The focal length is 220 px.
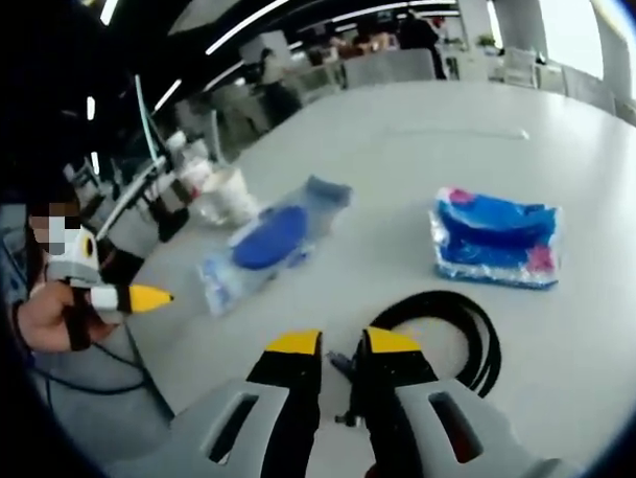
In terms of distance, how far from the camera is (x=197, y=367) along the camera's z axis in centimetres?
18.6

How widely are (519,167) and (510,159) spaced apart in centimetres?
2.4

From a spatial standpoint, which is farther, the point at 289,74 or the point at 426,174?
the point at 289,74

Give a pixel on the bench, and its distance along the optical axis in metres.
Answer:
(428, 142), 0.317 metres

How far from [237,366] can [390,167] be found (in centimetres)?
31.7

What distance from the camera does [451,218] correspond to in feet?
0.558

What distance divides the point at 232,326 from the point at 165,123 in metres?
4.771

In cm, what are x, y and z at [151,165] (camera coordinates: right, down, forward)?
(-40.0, -16.7, 39.7)

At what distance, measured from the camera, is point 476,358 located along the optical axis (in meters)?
0.106

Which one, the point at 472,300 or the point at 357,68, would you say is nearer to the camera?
the point at 472,300

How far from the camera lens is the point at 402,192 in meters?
0.255

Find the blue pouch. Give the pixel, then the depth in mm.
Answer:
(267, 240), 270 mm

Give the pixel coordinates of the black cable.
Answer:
(454, 336)

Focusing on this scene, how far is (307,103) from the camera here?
244.1 cm

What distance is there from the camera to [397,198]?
0.828 ft

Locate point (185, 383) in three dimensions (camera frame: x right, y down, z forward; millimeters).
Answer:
(-151, 161, 175)

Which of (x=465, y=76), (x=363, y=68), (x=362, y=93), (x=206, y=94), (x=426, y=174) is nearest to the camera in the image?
(x=426, y=174)

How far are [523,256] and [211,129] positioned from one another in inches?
63.12

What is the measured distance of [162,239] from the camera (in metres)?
0.423

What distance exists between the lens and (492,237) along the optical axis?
0.495 ft

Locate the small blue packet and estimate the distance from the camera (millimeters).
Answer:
(497, 236), 148 millimeters
